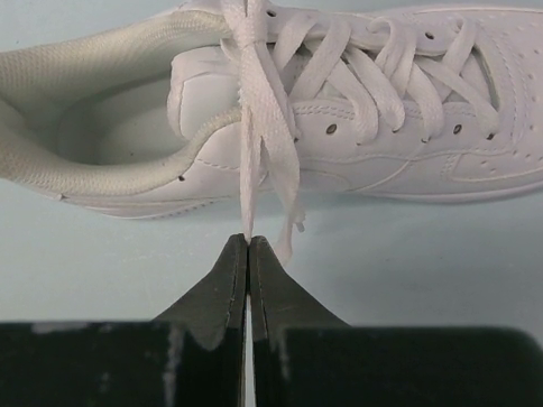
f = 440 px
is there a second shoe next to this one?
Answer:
no, just the one
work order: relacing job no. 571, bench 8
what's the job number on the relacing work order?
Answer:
the relacing job number is 571.
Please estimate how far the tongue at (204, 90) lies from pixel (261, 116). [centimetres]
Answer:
About 2.5 cm
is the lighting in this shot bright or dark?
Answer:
bright
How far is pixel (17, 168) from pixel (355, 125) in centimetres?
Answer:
About 12.0 cm
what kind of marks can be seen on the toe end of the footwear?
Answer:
it has a scatter of small perforated holes.
